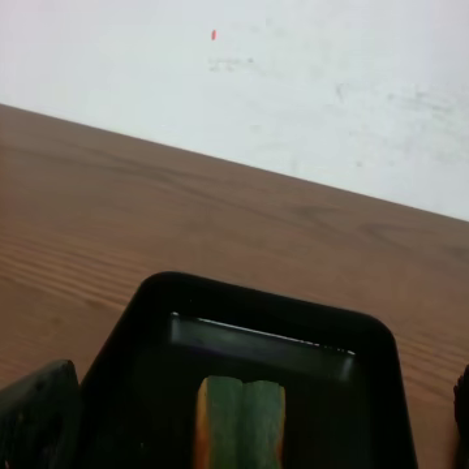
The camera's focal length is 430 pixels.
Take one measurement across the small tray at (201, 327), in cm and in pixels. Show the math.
True size ≈ 20.0 cm
Edge pixels: (91, 369), (399, 371)
Apparent size = √((399 - 91)² + (371 - 369)²) = 308 px
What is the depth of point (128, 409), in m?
0.263
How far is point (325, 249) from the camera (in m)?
0.471
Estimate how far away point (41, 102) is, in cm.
64.4
